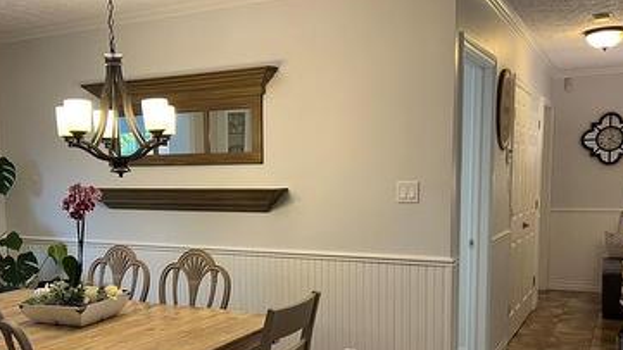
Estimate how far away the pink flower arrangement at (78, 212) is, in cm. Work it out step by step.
Edges: (99, 189), (79, 271)
True span ~ 36.4 cm
Span in the image = sqrt((99 - 79)**2 + (271 - 189)**2) = 84 px
Focal length ~ 640 px
Distance from the camera = focal length * true span / span in the image = 640 * 36.4 / 84 = 277.3 cm
